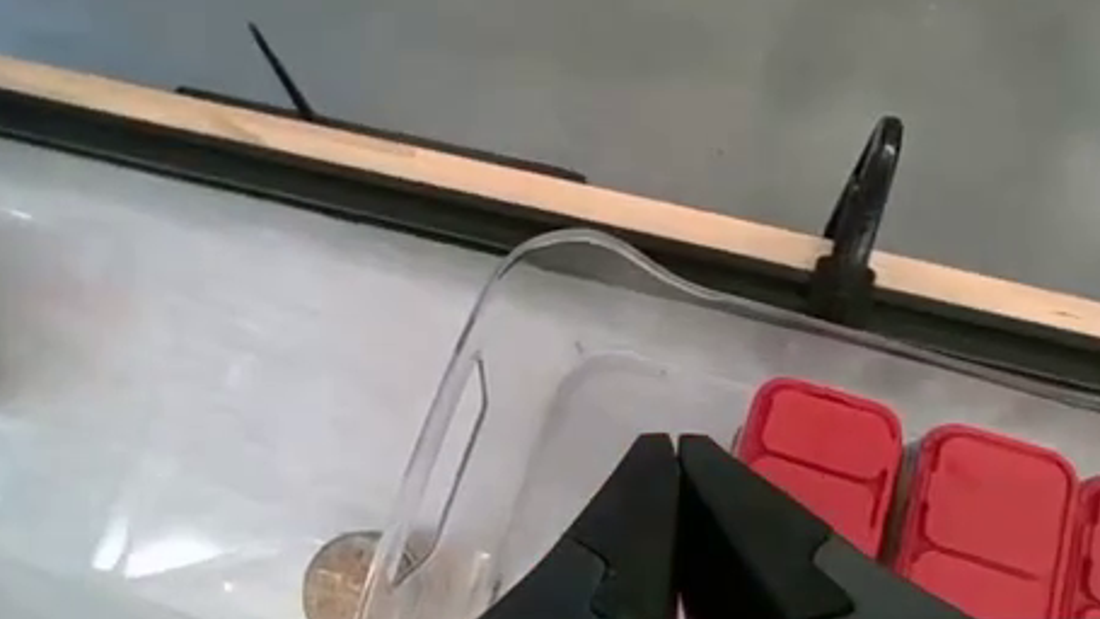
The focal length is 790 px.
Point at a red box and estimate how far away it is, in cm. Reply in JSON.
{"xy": [820, 441], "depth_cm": 24.8}
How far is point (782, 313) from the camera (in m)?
0.341
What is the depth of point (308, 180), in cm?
37.6
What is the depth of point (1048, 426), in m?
0.325
